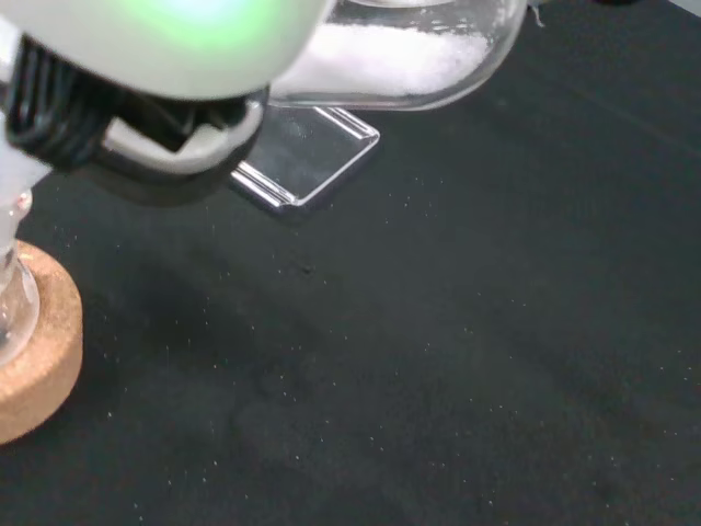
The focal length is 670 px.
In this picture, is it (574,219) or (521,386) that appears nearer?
(521,386)

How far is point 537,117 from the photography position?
0.492m

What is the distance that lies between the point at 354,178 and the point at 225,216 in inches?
3.37

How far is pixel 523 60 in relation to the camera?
54.4 cm

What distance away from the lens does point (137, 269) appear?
29.9cm

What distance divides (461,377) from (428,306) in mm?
42

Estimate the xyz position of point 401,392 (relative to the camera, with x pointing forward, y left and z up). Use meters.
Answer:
(0.298, -0.021, -0.057)

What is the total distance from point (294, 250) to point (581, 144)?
0.845ft

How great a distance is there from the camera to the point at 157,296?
29.3cm

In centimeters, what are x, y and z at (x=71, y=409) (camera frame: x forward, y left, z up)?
(25.0, 10.4, -5.4)

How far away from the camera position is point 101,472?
9.38 inches

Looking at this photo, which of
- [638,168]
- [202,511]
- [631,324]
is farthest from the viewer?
[638,168]

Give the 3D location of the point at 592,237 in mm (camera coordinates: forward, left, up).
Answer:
(416, -147, 17)

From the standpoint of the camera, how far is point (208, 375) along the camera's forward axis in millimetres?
275

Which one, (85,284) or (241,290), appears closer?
(85,284)

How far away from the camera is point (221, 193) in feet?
1.133

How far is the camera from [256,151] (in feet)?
1.210

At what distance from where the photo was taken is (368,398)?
291 mm

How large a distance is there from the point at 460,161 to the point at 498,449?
19.8 centimetres

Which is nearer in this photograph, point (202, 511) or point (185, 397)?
point (202, 511)

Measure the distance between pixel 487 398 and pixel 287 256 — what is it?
11.7cm

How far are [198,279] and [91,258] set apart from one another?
0.153ft

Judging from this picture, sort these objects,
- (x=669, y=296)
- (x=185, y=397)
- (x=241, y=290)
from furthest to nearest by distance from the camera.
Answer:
(x=669, y=296), (x=241, y=290), (x=185, y=397)
